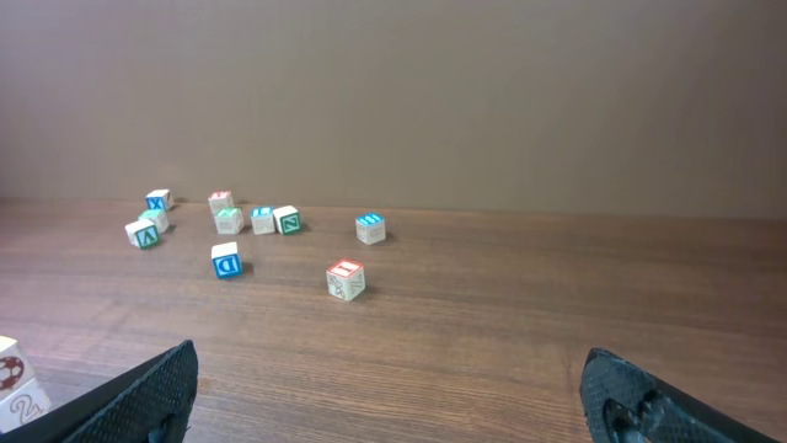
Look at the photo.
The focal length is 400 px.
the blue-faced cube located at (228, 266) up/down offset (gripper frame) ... down 18.0 centimetres
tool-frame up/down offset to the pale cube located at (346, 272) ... down 15.7 centimetres
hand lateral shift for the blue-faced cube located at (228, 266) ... left 19.9 centimetres
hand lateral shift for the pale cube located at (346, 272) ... left 4.9 centimetres
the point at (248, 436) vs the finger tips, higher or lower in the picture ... lower
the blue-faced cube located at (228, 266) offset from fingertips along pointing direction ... 34.3 centimetres
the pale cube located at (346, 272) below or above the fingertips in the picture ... above
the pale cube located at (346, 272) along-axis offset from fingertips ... 29.4 centimetres
